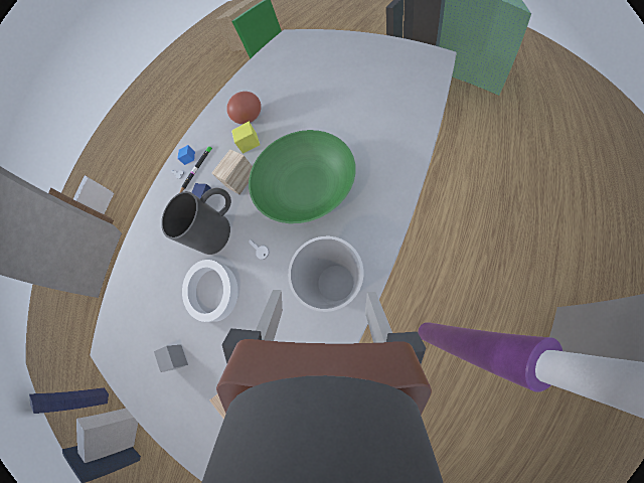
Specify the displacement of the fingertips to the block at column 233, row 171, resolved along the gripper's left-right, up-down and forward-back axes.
15.1 centimetres to the left, then 10.3 centimetres up, then 23.3 centimetres forward.
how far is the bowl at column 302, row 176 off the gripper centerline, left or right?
3.7 centimetres to the left.
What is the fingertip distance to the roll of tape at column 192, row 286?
30.1 centimetres.
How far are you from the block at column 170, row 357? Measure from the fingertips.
32.5 centimetres.
